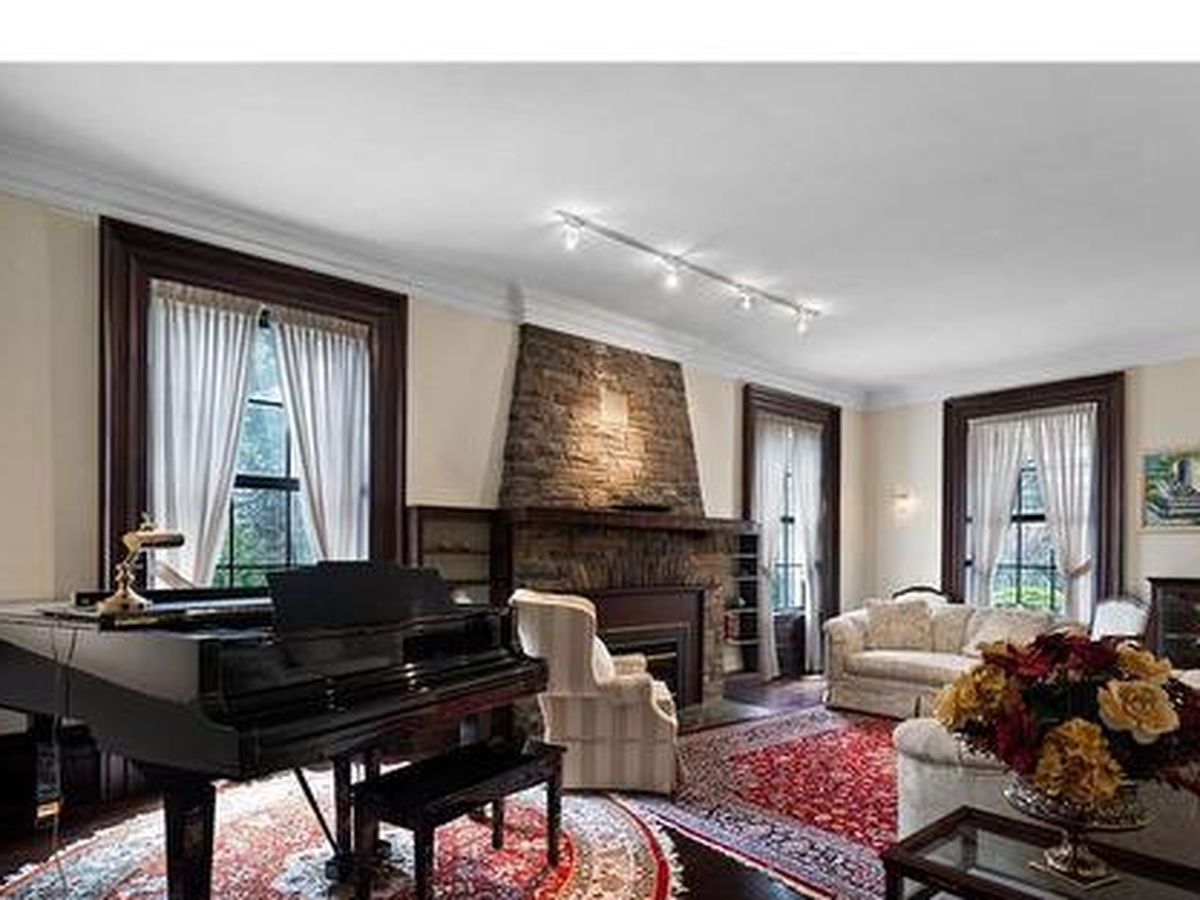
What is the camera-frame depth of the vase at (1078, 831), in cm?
171.9
